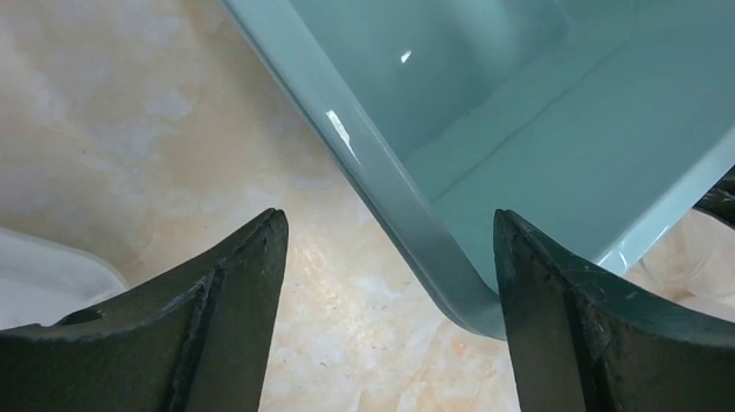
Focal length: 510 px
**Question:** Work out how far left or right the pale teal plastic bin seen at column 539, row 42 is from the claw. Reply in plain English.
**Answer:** That's 9.1 cm right.

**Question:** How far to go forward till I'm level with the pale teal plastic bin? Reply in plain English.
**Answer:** 16.8 cm or so.

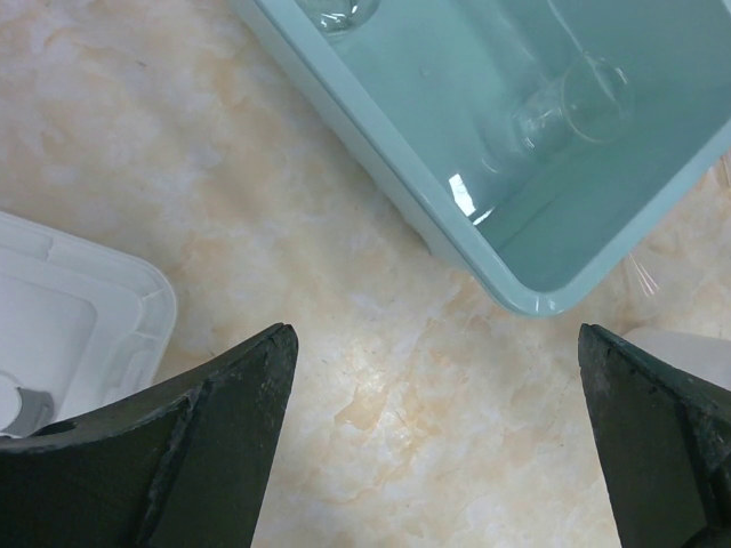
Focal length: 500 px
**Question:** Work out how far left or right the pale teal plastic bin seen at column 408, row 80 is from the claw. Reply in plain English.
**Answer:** That's 2.0 cm left.

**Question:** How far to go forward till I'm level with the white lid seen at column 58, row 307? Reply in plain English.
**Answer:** 9.3 cm or so.

